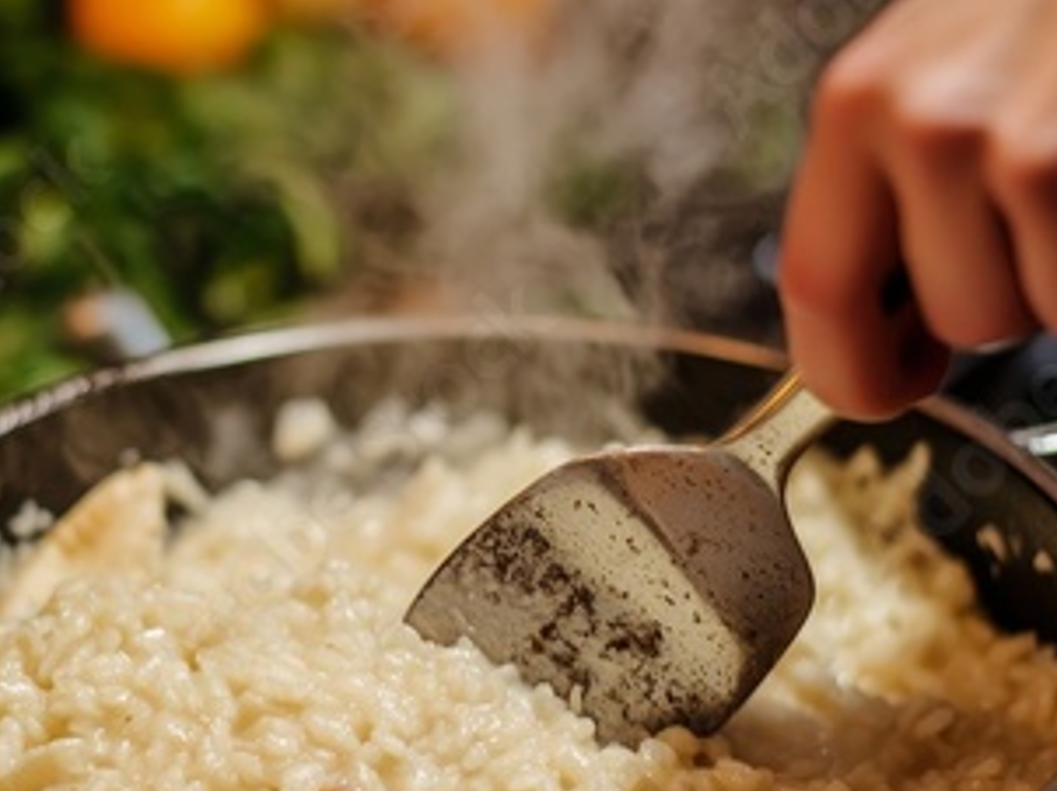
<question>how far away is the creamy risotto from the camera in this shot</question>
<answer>24.5 inches</answer>
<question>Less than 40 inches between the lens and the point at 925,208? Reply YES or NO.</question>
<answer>YES</answer>
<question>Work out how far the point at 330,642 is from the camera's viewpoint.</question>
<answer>25.7 inches</answer>
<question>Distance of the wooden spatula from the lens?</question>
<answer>26.0 inches</answer>
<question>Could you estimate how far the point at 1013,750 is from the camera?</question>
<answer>25.8 inches</answer>
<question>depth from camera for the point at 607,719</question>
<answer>25.9 inches</answer>
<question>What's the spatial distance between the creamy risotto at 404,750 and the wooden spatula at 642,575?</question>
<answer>2.9 inches</answer>
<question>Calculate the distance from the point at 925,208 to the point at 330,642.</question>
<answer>7.4 inches</answer>
